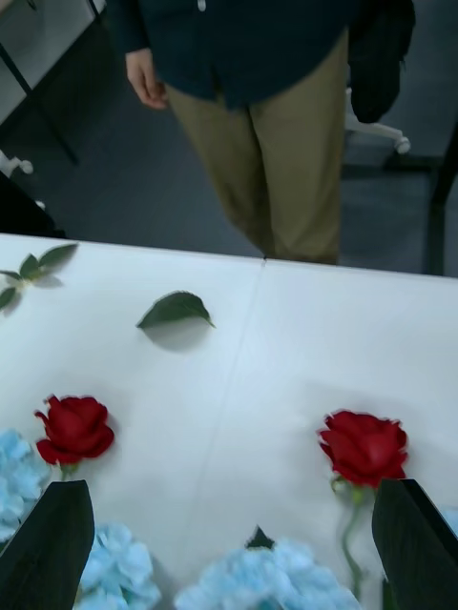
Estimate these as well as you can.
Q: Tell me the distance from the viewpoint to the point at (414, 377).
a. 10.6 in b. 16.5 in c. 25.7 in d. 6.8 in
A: b. 16.5 in
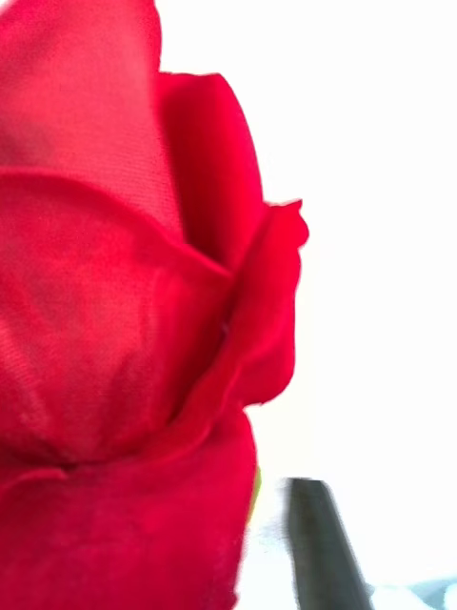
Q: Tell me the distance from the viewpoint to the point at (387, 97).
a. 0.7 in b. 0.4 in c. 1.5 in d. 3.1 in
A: d. 3.1 in
